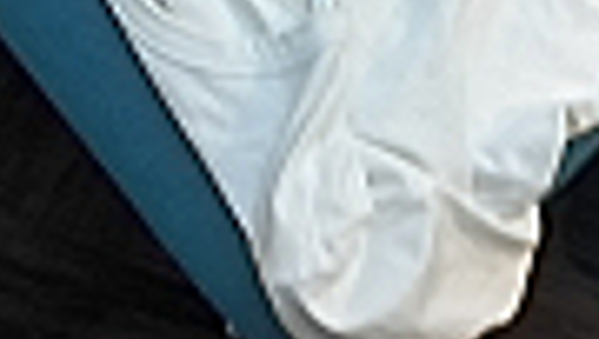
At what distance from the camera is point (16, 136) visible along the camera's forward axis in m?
0.80

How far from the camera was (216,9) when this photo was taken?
1.236 feet

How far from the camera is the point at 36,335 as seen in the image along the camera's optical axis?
0.74m

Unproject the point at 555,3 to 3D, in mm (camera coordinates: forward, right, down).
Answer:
(420, 187, -121)

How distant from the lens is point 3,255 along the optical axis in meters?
0.75

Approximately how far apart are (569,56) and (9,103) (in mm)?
699

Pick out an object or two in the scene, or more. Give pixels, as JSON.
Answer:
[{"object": "garment", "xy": [449, 116]}]

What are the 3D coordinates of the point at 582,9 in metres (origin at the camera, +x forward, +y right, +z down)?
(0.421, 0.208, -0.117)

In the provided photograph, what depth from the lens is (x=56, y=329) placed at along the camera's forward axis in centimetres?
74.4

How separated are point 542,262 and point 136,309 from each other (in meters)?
0.60

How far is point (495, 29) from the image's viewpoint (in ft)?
1.33

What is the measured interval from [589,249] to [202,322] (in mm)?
615

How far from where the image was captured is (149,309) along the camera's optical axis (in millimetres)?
773

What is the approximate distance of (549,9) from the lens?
418 millimetres
